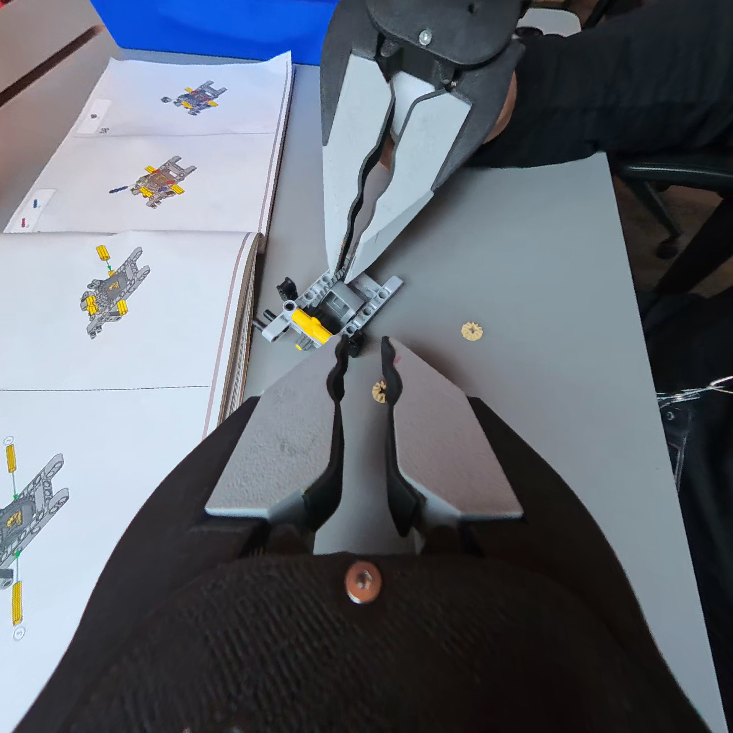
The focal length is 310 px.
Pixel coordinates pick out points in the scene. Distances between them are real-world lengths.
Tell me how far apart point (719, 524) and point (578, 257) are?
0.182 m

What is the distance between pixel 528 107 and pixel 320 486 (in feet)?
1.026

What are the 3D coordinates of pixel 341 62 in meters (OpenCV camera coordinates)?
(-0.012, -0.145, 0.148)

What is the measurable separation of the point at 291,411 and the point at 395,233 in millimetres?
121

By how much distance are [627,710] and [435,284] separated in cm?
19.8

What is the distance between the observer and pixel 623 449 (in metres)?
0.161

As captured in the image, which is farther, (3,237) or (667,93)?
(667,93)

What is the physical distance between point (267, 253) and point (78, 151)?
0.212 metres

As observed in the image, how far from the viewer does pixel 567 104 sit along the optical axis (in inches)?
9.40

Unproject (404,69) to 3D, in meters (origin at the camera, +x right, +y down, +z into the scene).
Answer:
(0.019, -0.152, 0.159)

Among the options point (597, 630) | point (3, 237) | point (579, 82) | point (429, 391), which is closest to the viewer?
point (597, 630)

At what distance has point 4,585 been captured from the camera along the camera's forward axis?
0.438ft

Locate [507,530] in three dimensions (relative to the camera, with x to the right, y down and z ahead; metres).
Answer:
(0.028, 0.033, 0.061)

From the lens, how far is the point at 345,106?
0.496 ft

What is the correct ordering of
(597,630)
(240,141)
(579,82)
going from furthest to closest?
1. (240,141)
2. (579,82)
3. (597,630)

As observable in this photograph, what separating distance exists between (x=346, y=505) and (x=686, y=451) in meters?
0.218

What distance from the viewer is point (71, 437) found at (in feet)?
0.525

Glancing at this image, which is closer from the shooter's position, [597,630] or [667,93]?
[597,630]

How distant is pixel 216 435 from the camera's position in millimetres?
81

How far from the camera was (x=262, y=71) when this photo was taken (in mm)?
327

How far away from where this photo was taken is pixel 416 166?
155 mm

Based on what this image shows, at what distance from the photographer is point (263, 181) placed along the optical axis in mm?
249

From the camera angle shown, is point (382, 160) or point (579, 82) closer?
point (382, 160)
